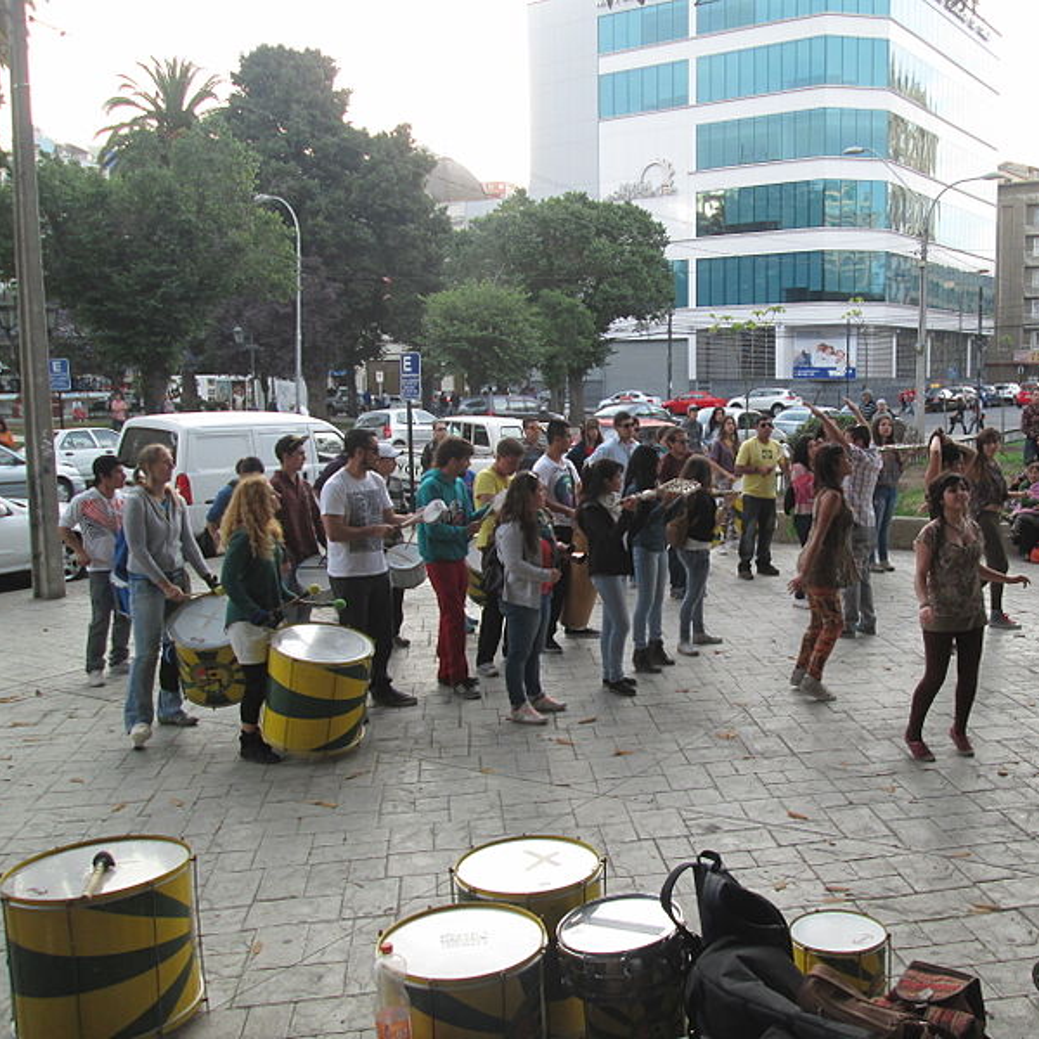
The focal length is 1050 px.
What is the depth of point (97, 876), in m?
3.54
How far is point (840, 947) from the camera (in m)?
3.54
